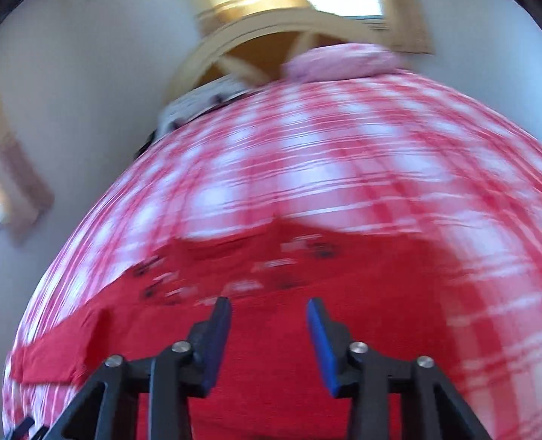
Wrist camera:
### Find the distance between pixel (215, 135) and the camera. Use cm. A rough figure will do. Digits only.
70

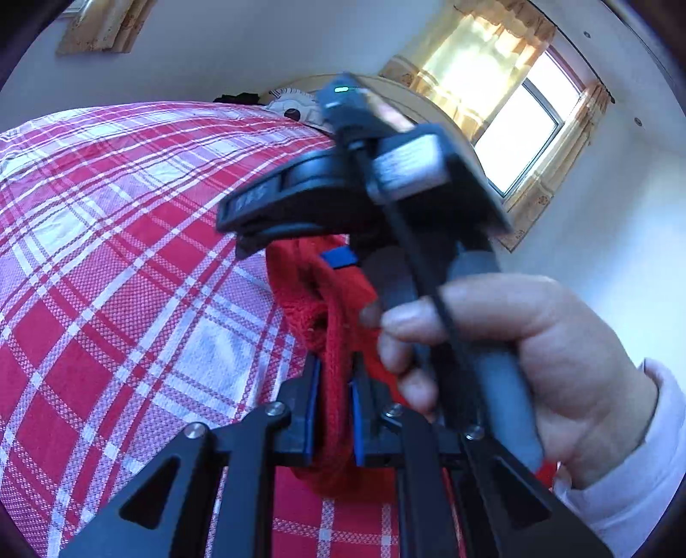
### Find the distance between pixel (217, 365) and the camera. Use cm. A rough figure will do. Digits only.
13

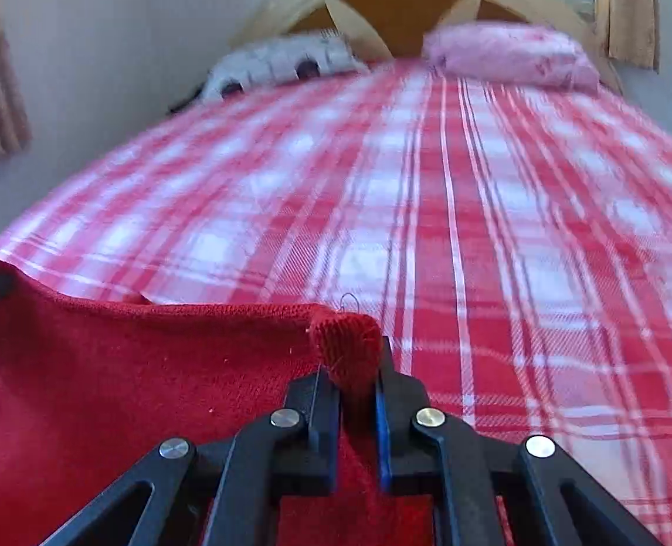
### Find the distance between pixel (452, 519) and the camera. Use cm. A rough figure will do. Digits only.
5

